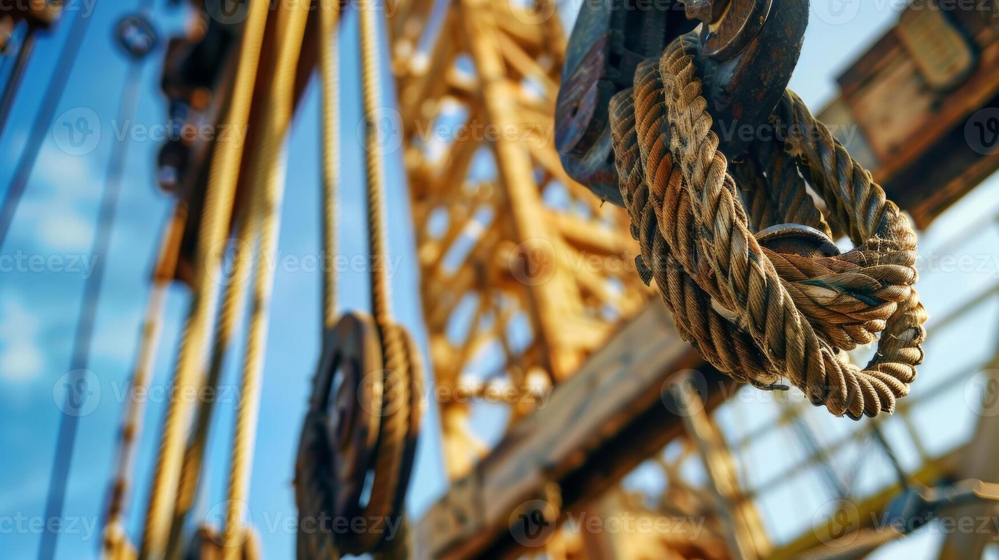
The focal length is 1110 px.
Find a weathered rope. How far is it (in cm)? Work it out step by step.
Location: (751, 277)
Endpoints: (625, 91), (904, 394)
Apparent size = √((904 - 625)² + (394 - 91)²) = 412 px
Physical size ≈ 38.0 cm
Depth = focal length · physical size / apparent size = 1110 · 38.0 / 412 = 102.4 cm
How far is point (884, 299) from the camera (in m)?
0.989
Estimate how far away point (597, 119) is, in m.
1.182
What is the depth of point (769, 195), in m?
1.131
